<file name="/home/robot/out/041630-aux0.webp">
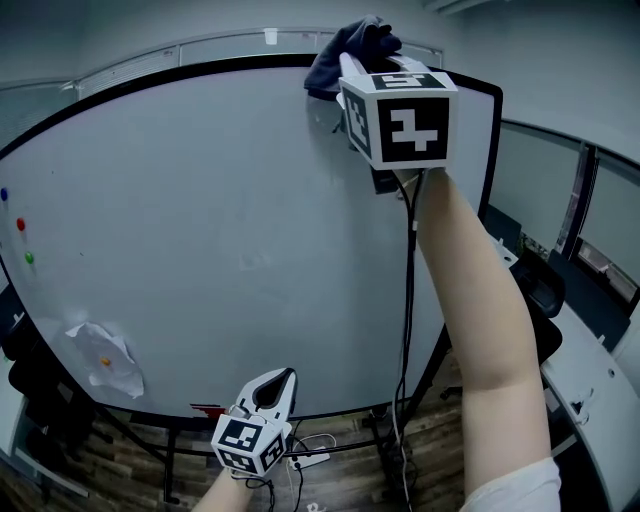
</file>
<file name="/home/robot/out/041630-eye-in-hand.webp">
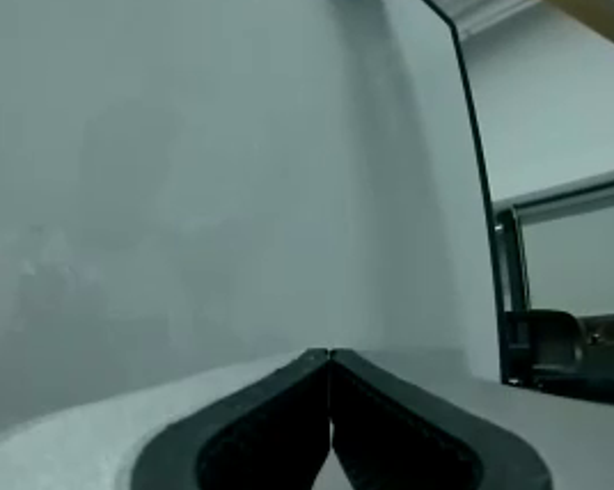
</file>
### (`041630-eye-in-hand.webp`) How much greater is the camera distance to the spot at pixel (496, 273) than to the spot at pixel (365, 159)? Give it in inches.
Around 5.3 in.

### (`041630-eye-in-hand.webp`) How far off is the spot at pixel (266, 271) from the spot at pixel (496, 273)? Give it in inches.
Around 13.2 in.

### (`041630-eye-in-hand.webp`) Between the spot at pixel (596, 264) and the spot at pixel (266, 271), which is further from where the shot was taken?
The spot at pixel (596, 264).

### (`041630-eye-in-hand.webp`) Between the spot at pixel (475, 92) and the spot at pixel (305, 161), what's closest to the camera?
The spot at pixel (305, 161).

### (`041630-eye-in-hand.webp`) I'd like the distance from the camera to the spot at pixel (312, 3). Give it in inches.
Around 10.4 in.

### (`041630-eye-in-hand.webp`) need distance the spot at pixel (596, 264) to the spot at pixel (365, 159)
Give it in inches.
Around 71.1 in.

